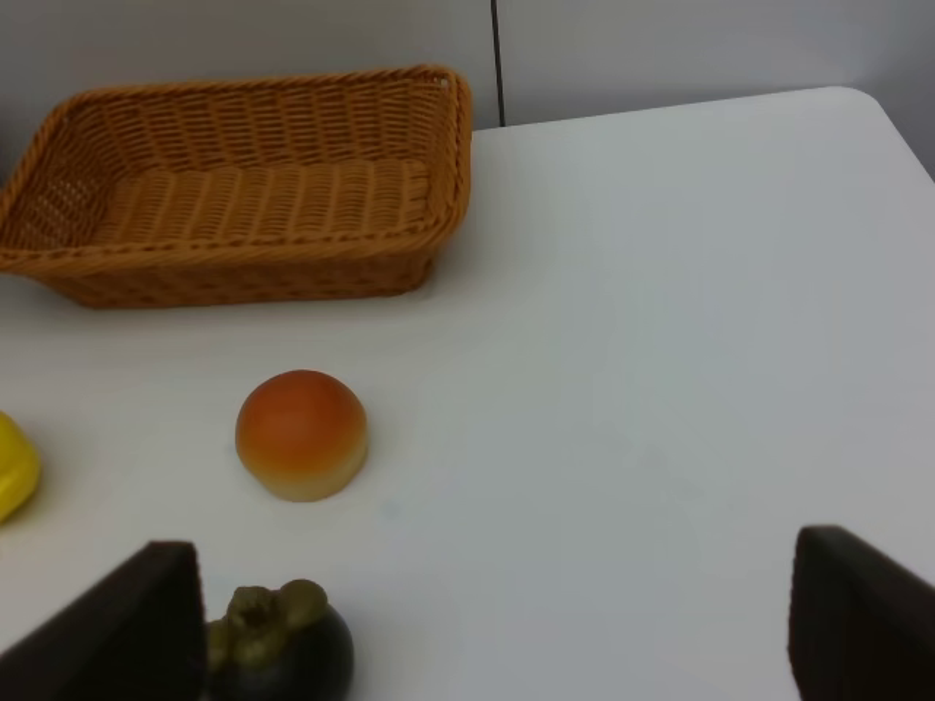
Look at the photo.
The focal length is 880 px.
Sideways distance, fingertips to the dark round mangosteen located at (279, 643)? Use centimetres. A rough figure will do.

8 cm left

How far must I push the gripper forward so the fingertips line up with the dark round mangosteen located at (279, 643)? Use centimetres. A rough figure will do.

18 cm

